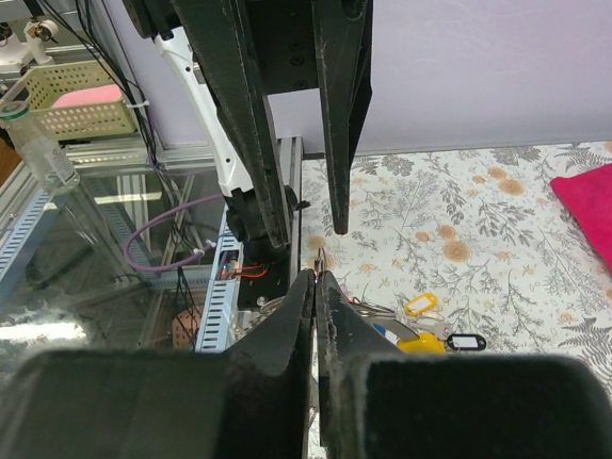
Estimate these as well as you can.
what depth is the surface at <131, 243> at
A) 0.99 m
B) 0.69 m
-> B
Pick the farther one: the surface at <197, 79> or the surface at <216, 222>.
A) the surface at <216, 222>
B) the surface at <197, 79>
-> A
Tell me the distance between the surface at <166, 209> and the surface at <279, 80>.
A) 0.61 m
B) 0.42 m
-> A
At what distance from the camera does the surface at <279, 80> appear?
A) 0.62 m
B) 0.19 m
C) 0.34 m
-> B
Which is nearer in depth, the surface at <422, 377> or the surface at <101, 239>?
A) the surface at <422, 377>
B) the surface at <101, 239>
-> A
Say how far the surface at <197, 79> is from the surface at <422, 377>.
A) 0.23 m
B) 0.48 m
C) 1.00 m
D) 0.11 m
-> B
Any idea how far the surface at <101, 239> is from the surface at <131, 243>?
A) 0.06 m
B) 0.11 m
-> A
